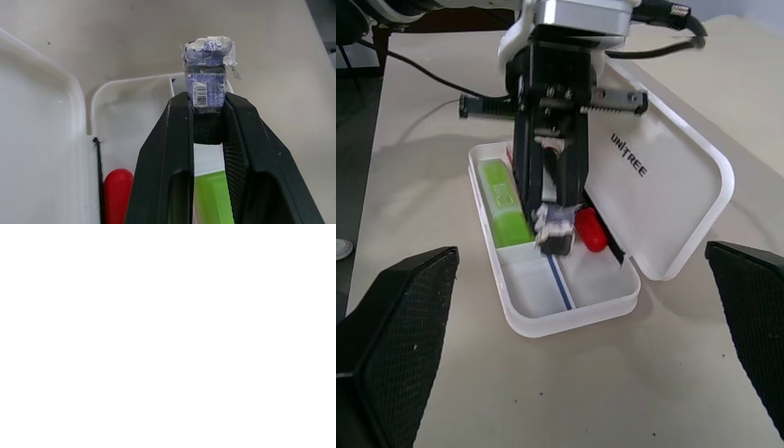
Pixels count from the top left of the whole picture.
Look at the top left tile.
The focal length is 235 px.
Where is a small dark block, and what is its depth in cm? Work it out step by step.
Position in the image: (206, 80)
Edges: (207, 37), (215, 110)
Apparent size = √((215 − 207)² + (110 − 37)²) = 73 px
Actual size ≈ 2.8 cm
Depth = focal length × actual size ÷ apparent size = 235 × 2.8 ÷ 73 = 9.0 cm
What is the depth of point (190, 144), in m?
0.06
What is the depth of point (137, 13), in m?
0.19
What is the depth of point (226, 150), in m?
0.08
